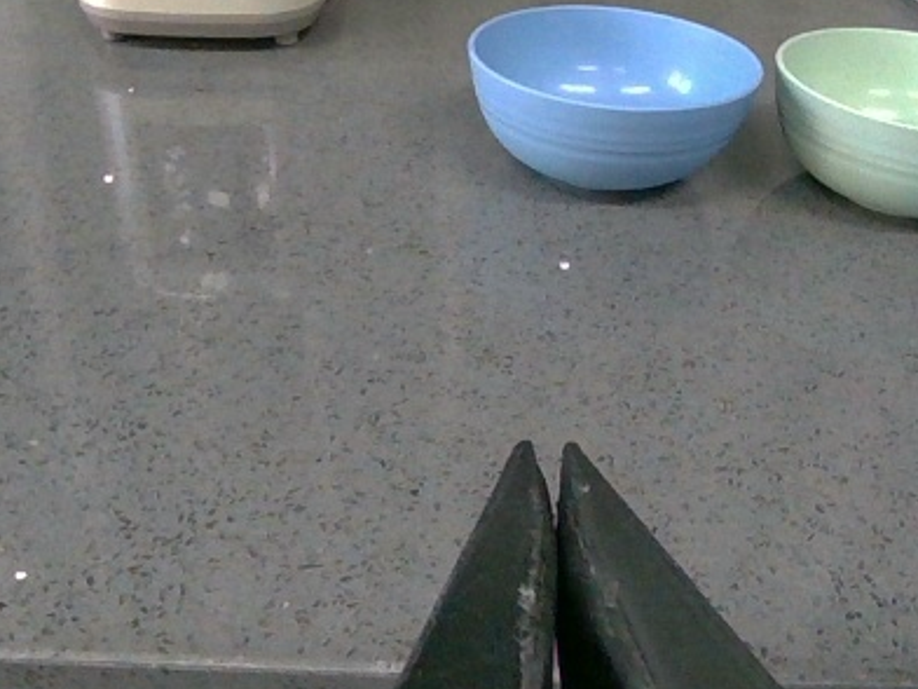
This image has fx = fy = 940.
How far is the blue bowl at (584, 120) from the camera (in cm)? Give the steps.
Real size ≈ 11.4 cm
Opposite edges: (478, 97), (752, 97)
Size in the image = 752 - 478 = 274 px
Depth = focal length × real size / size in the image = 940 × 11.4 / 274 = 39.1 cm
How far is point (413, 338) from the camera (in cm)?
33.1
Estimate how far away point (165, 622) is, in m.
0.229
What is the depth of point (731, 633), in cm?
7.1
